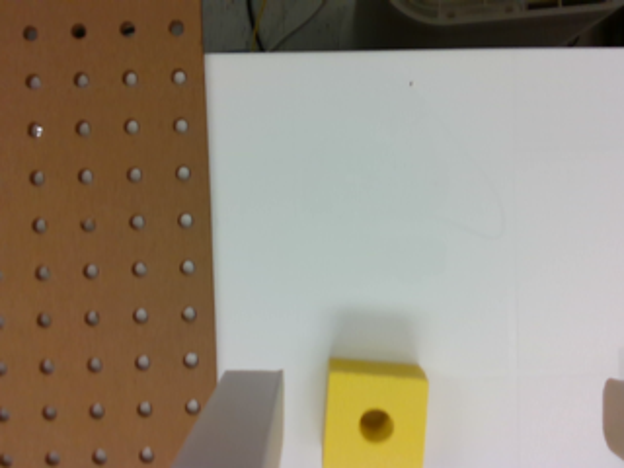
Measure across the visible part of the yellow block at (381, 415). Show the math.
True size ≈ 4.8 cm
Edges: (326, 412), (425, 419)
Size in pixels = √((425 - 326)² + (419 - 412)²) = 99 px
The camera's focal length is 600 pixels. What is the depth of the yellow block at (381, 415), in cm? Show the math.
Depth = focal length · true size / size in pixels = 600 · 4.8 / 99 = 29.1 cm
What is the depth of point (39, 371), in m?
0.319
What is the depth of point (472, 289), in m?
0.317
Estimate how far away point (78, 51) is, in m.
0.318
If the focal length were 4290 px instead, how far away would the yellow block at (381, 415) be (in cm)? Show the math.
Depth = focal length · true size / size in pixels = 4290 · 4.8 / 99 = 208.0 cm
